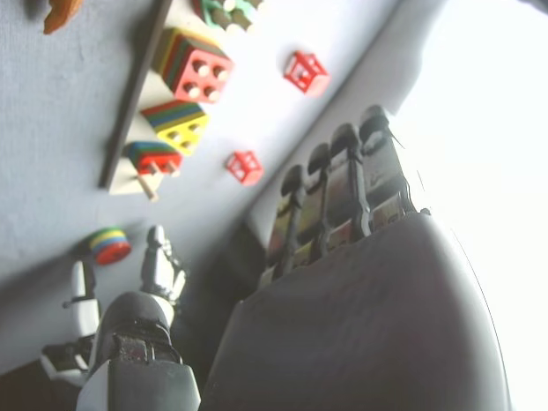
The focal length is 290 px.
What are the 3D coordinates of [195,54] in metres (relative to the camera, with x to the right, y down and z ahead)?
(-0.054, -0.104, 0.203)

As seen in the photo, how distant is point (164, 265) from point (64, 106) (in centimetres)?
22.2

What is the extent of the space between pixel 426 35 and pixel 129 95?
1.318 feet

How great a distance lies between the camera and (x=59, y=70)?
206 millimetres

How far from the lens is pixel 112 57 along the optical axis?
0.712ft

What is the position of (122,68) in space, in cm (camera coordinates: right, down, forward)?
(-11.5, -10.5, 22.8)

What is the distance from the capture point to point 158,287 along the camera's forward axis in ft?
1.19

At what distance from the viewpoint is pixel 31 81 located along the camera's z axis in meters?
0.20

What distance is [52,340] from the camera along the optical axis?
0.53 metres

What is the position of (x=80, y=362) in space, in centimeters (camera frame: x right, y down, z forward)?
(-22.7, 18.5, 34.0)

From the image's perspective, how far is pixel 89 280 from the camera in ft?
1.22

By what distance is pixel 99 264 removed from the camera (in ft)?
1.30

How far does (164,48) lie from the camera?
0.715ft

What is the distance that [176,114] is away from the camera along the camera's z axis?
254 mm
